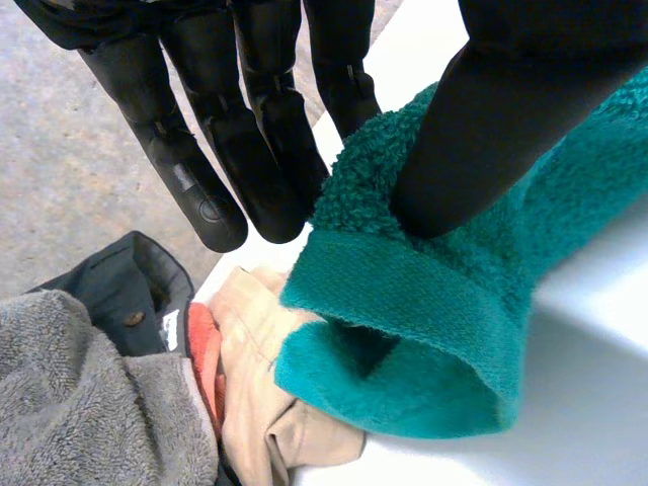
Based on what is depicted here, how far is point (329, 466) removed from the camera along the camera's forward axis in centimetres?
21.4

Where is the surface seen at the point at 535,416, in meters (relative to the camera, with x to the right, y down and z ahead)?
(0.086, 0.069, 0.160)

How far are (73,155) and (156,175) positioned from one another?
98 mm

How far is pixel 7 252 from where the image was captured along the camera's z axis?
490 mm

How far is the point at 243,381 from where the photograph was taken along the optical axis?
0.239 metres

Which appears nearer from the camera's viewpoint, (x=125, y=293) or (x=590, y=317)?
(x=590, y=317)

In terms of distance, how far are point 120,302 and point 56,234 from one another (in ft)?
0.725

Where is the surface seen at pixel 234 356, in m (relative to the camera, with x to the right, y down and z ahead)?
(-0.062, 0.076, 0.271)

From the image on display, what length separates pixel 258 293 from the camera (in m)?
0.306

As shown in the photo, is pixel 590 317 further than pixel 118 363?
No

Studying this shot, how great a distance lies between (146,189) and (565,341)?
1.701ft

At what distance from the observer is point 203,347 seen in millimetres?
289

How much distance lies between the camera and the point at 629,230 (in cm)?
17.9

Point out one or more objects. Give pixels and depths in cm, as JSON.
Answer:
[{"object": "beige garment", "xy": [268, 415], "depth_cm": 20.2}, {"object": "grey fleece", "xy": [82, 406], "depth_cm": 23.1}]

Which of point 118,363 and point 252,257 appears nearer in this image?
point 118,363

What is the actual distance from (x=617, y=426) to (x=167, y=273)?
405mm

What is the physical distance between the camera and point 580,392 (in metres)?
0.155

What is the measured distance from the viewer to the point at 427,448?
0.602 feet
